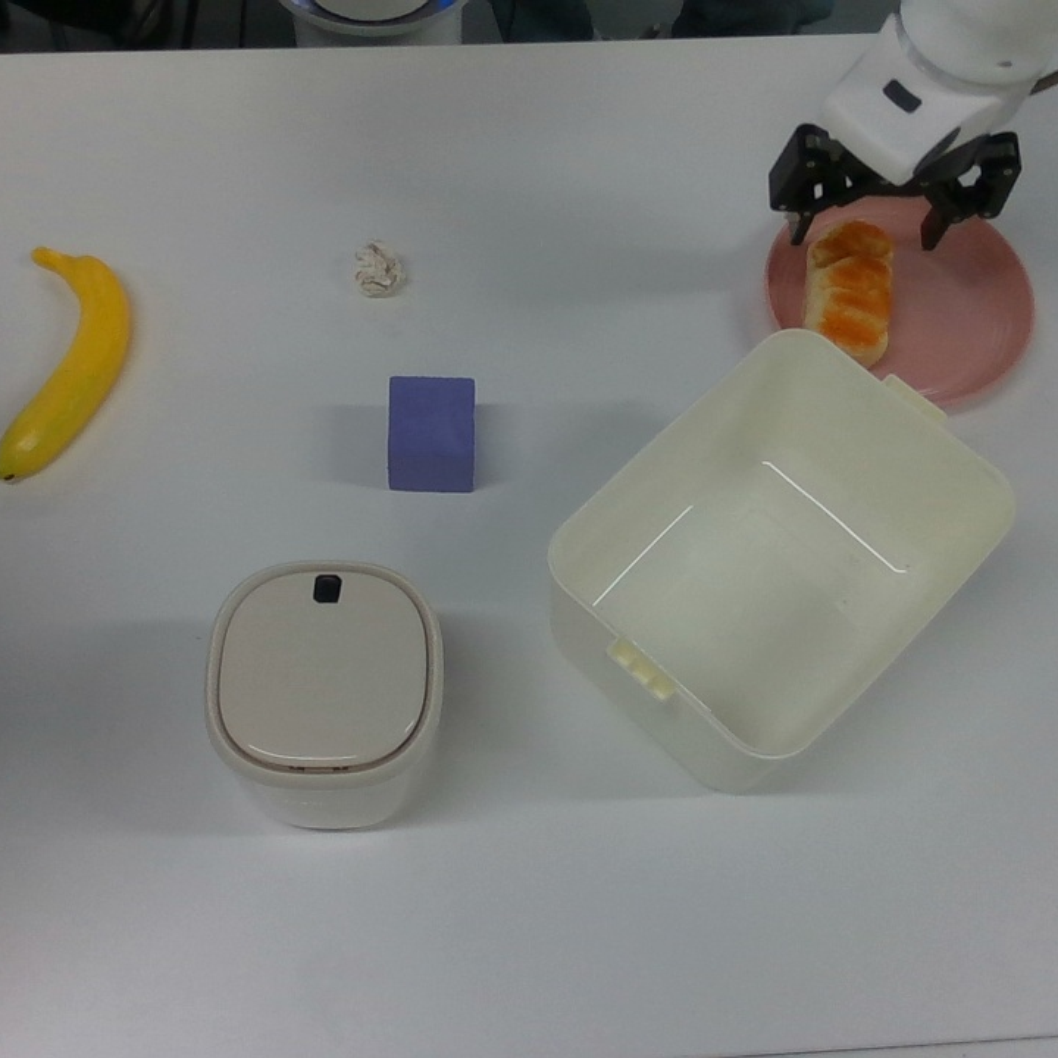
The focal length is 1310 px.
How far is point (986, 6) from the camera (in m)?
0.66
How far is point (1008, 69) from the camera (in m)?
0.70
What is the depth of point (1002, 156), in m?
0.83
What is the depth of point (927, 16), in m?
0.70
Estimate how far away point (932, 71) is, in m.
0.71
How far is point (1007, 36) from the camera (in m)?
0.68
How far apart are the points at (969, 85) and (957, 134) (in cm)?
2.9
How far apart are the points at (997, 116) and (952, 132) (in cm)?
3.9
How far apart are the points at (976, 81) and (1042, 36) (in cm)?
3.8
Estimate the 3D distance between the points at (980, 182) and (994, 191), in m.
0.03
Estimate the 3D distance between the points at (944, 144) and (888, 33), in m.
0.07
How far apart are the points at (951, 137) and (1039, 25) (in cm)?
7.6
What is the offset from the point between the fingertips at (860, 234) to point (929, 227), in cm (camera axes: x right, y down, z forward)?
4.4, -0.2, -1.3
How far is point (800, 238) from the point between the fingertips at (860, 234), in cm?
4.7
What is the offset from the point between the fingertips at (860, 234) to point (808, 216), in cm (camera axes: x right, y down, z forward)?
-4.6, -0.4, -3.7
